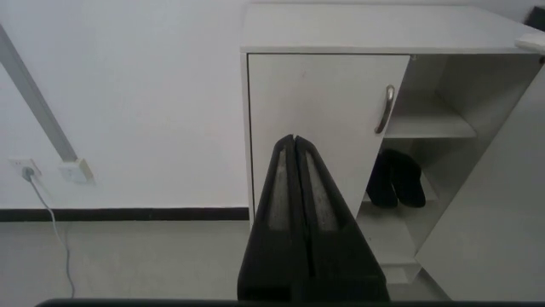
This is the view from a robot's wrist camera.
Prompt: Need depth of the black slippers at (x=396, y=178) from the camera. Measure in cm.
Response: 75.7

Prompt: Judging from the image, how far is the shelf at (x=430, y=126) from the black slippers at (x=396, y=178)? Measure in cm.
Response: 19.1

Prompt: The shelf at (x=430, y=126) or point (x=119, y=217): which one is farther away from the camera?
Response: point (x=119, y=217)

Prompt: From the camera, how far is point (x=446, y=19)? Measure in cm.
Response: 51.8

